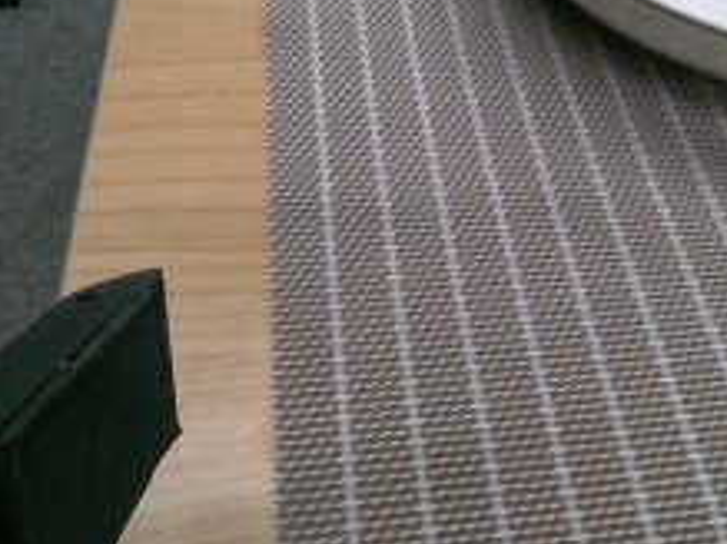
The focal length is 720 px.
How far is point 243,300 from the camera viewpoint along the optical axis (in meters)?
0.147

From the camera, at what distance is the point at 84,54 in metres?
1.186

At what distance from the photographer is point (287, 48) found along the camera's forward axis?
18.9 cm

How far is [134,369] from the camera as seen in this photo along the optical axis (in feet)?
0.279

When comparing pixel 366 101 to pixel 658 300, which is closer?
pixel 658 300

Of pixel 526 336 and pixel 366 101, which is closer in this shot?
pixel 526 336

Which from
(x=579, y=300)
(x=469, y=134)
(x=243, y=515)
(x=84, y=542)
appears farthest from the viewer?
(x=469, y=134)

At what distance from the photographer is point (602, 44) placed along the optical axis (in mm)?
193

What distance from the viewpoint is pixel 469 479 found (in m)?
0.127

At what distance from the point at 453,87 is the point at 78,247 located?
0.316ft

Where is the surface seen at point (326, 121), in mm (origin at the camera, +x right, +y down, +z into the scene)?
(-9, -37, 175)

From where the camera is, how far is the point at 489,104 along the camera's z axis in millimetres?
179

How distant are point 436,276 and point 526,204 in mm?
29

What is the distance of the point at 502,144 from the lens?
0.172 meters

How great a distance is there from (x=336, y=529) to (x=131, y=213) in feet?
0.266

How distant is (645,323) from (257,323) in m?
0.079

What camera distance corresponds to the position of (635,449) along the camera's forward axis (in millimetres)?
130

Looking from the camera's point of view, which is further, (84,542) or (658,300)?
(658,300)

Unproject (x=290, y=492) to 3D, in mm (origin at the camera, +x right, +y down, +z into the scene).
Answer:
(-12, 38, 126)

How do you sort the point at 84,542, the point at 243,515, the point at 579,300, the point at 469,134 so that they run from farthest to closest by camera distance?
the point at 469,134 > the point at 579,300 > the point at 243,515 > the point at 84,542

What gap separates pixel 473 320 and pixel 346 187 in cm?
4.3

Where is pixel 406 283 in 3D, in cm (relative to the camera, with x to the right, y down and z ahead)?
(0.9, 0.2, 15.0)
